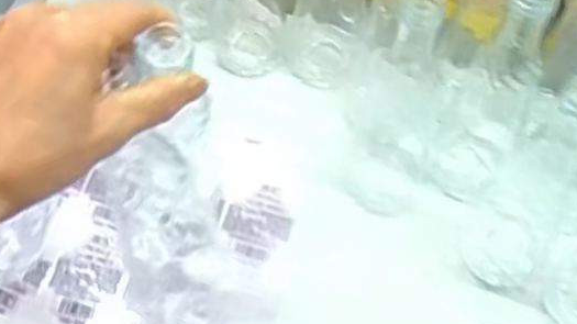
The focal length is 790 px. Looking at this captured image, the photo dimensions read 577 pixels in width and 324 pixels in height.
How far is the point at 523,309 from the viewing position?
611mm

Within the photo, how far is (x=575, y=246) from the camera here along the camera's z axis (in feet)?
1.99

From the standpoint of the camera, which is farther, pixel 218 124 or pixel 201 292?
pixel 218 124

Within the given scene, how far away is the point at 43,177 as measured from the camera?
1.009 feet

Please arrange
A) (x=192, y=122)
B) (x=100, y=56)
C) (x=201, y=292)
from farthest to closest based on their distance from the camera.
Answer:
(x=192, y=122) → (x=201, y=292) → (x=100, y=56)

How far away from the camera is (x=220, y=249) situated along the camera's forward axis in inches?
24.02

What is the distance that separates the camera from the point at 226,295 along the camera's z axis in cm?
59.6

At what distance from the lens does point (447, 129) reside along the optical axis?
622mm

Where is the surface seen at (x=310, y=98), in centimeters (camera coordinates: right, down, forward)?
(1.9, -5.7, 69.8)

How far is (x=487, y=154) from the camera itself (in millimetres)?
620

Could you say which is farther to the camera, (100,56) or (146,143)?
(146,143)

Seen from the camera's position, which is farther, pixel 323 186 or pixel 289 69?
pixel 289 69

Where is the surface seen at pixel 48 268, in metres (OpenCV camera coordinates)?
(-0.187, 0.083, 0.605)

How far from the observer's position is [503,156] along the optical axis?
617 mm

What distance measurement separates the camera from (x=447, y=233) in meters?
0.63

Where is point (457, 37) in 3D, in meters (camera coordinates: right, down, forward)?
(0.129, -0.095, 0.607)

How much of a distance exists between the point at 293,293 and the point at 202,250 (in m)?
0.08

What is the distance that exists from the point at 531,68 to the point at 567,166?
0.376ft

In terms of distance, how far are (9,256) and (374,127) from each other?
30.4cm

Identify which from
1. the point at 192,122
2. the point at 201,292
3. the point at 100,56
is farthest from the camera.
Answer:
the point at 192,122

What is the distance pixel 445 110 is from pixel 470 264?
121mm

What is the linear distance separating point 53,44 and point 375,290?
15.09 inches

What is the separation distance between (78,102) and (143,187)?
325 mm
